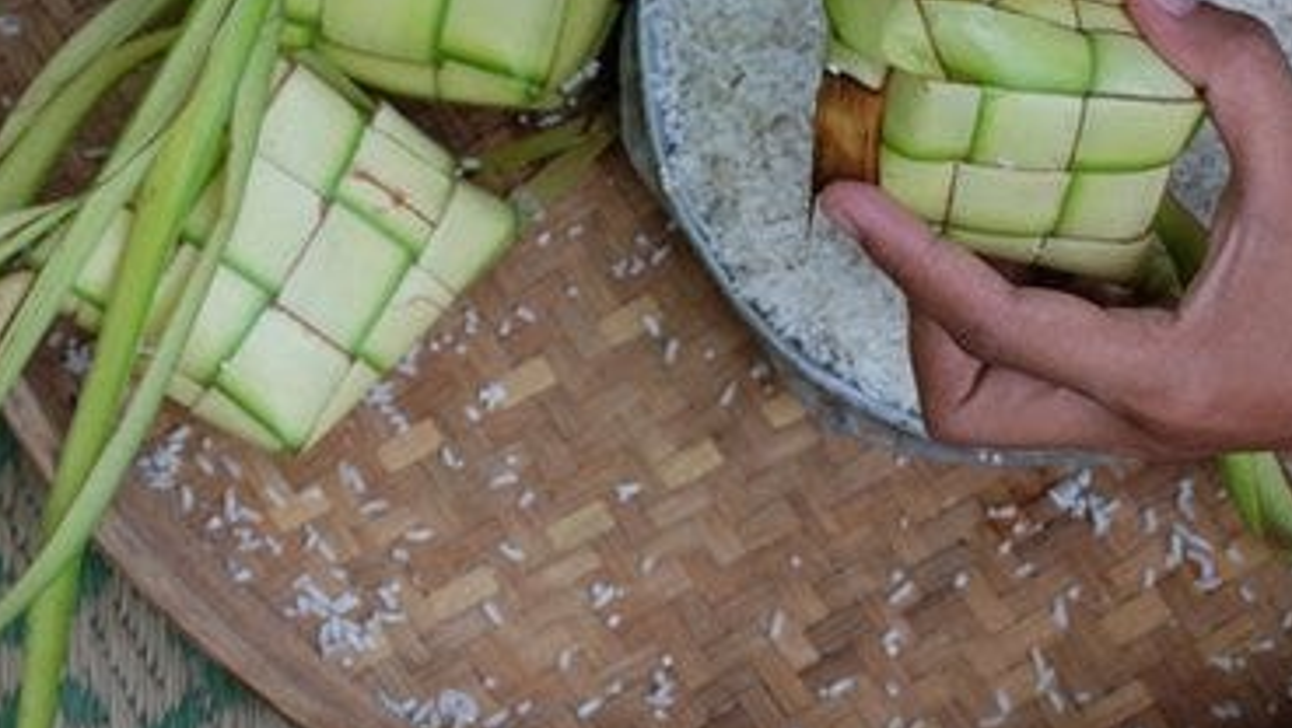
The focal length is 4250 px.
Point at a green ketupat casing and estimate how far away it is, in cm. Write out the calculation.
Pixel: (323, 264)
Endpoints: (201, 418), (428, 138)
Apparent size = √((428 - 201)² + (418 - 138)²) = 360 px
Actual size ≈ 8.2 cm
Depth = focal length × actual size / apparent size = 4250 × 8.2 / 360 = 96.8 cm
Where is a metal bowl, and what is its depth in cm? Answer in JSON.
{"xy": [663, 47], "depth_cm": 97.4}
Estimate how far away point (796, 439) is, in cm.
101.0
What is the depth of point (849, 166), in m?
0.901
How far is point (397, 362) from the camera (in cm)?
98.3
